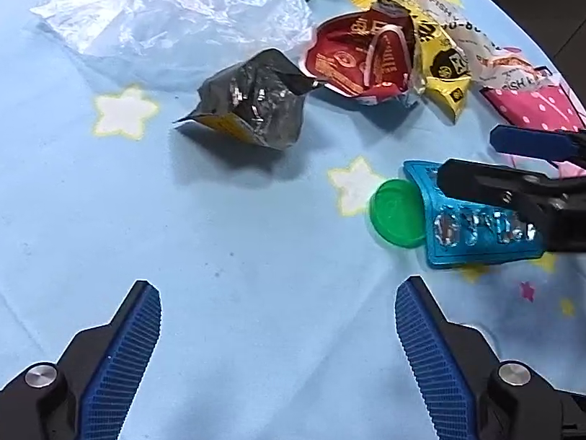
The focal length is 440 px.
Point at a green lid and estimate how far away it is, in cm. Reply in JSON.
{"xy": [395, 205], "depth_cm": 23.5}
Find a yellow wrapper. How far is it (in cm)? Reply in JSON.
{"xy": [443, 68], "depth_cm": 28.6}
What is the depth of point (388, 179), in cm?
25.2
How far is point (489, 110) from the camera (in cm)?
31.2
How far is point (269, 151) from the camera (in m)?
0.24
